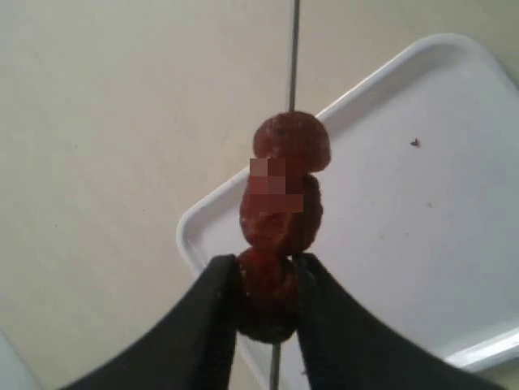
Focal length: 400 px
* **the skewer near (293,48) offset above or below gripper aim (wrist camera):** up by 2.3 in
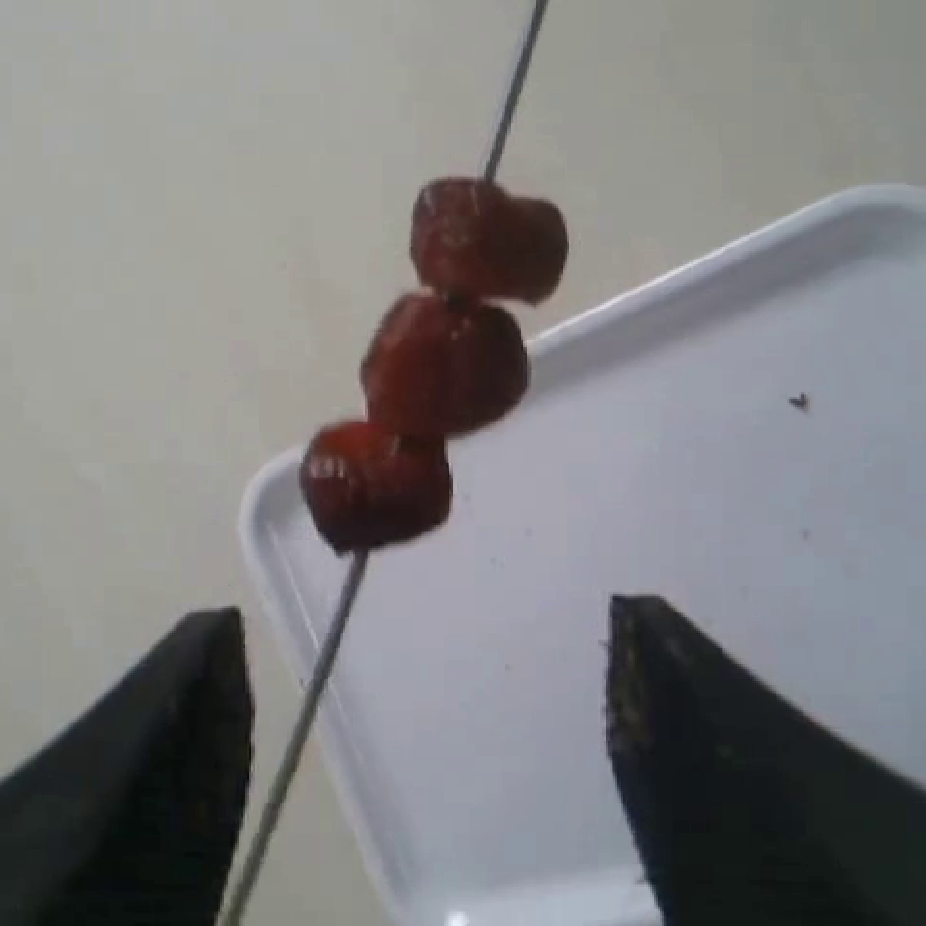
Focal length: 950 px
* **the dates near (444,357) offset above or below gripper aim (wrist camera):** up by 1.0 in
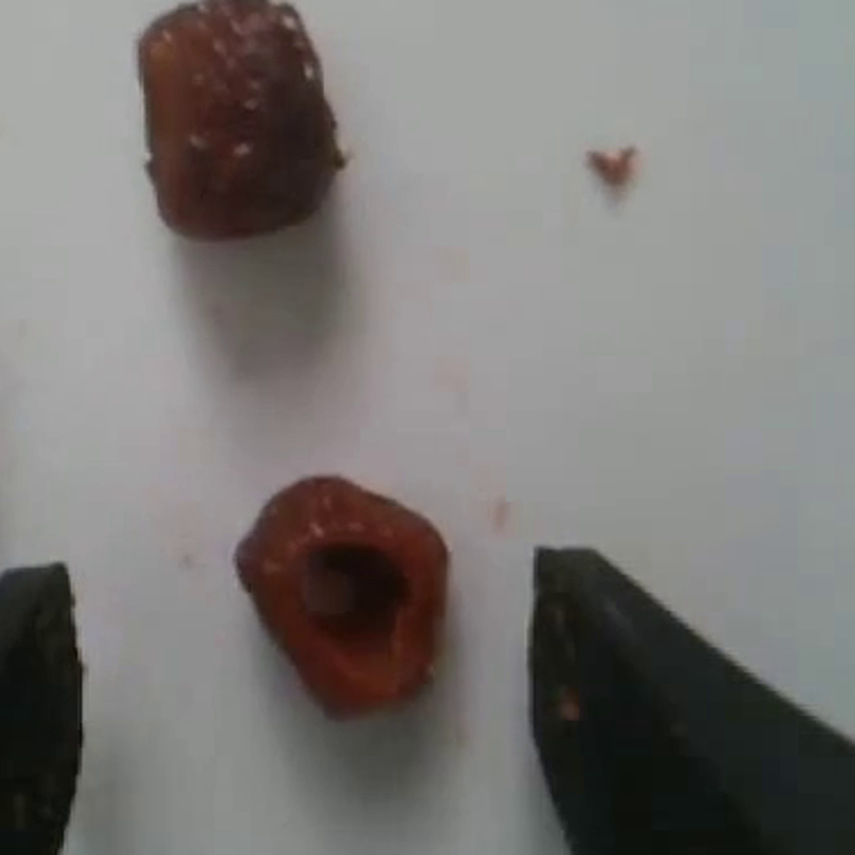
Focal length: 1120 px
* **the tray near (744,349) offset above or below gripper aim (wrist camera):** up by 1.0 in
